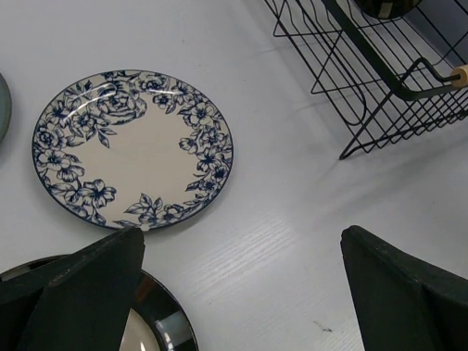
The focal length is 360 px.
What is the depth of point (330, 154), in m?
0.502
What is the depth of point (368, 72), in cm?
60.3
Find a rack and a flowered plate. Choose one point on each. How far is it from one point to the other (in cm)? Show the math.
Rack: at (380, 70), depth ~ 37.6 cm
Flowered plate: at (133, 147), depth ~ 42.0 cm
Gap in the image plane ~ 28.1 cm
Depth gap = 42.0 - 37.6 = 4.4 cm
Distance = sqrt(gap in the image plane**2 + depth gap**2) = sqrt(28.1**2 + 4.4**2) = 28.4 cm
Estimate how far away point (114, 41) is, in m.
0.494
